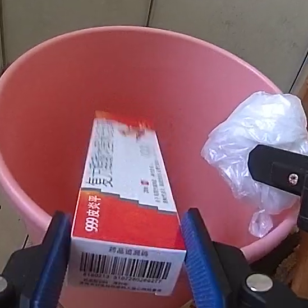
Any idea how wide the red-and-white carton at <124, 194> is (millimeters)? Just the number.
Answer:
39
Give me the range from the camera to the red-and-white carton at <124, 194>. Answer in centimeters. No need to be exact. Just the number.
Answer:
14
